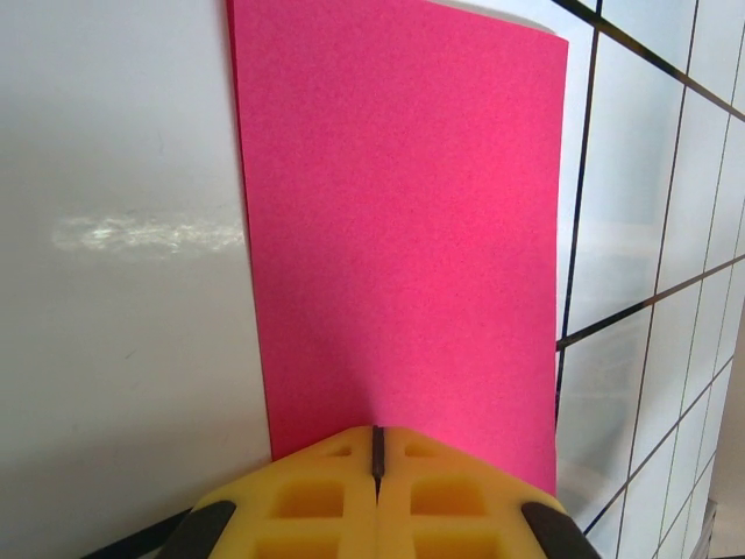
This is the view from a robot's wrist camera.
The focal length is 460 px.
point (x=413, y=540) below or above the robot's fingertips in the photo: below
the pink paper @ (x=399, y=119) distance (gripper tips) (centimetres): 6.5
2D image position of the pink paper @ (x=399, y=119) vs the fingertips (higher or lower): higher
